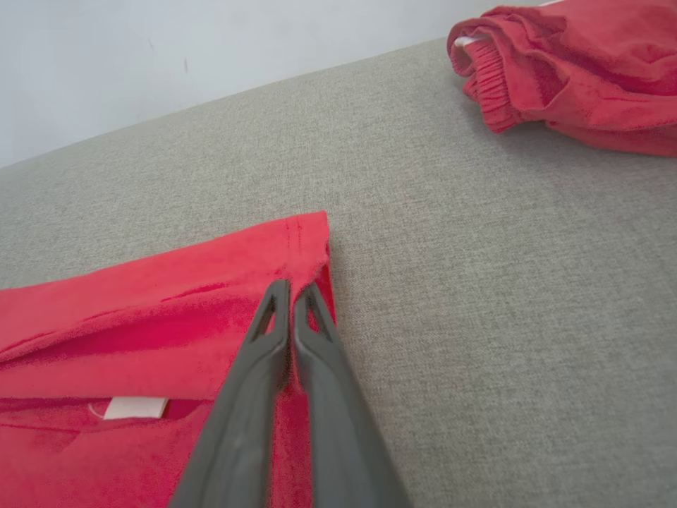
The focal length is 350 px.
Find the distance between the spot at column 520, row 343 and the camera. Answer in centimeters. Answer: 13 cm
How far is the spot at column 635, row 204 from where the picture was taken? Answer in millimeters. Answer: 165 mm
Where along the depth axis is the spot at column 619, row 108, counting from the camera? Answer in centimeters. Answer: 16 cm
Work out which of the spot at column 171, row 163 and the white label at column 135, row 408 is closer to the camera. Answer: the white label at column 135, row 408
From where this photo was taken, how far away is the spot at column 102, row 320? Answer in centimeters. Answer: 14 cm
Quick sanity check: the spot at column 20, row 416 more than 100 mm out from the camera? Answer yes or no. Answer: yes
